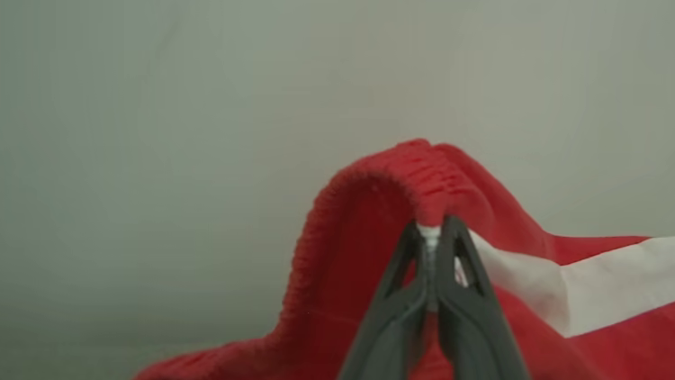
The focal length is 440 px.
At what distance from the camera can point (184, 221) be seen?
35.6 cm

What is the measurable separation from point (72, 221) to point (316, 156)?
0.573 ft

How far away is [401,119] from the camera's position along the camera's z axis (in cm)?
37.6

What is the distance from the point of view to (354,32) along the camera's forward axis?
342 millimetres

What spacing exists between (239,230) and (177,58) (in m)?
0.137

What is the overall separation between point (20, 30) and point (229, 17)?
11.5 cm

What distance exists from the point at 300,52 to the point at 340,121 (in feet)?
0.200

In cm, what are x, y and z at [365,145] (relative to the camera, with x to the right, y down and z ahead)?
(2.5, -3.8, 38.0)

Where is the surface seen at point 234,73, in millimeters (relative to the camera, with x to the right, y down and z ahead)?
(-70, -80, 327)

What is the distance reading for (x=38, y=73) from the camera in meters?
0.289

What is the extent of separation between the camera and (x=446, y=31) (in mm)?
359

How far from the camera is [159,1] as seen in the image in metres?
0.296

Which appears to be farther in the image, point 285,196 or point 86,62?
point 285,196

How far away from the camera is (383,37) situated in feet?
1.145

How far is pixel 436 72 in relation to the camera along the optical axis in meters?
0.369

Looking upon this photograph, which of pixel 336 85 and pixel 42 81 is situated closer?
pixel 42 81

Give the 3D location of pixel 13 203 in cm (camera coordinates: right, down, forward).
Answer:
(-20.4, 0.9, 31.0)

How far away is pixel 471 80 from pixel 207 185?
0.778ft

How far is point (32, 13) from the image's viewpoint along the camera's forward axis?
0.277 meters

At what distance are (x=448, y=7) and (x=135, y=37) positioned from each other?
8.90 inches

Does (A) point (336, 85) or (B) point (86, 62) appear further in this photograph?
(A) point (336, 85)
